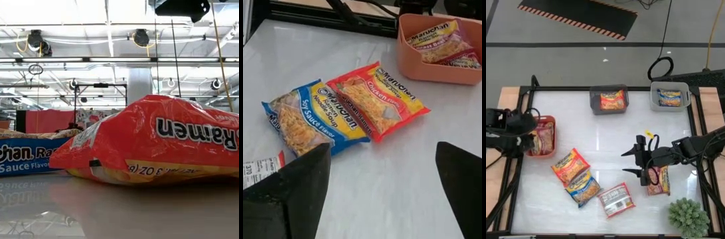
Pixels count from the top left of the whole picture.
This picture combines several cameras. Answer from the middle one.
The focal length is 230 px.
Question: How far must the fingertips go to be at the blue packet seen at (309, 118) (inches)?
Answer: Approximately 9.5 inches.

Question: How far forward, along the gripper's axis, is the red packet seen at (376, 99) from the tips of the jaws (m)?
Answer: Looks like 0.265 meters.

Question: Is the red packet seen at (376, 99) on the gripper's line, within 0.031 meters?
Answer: No

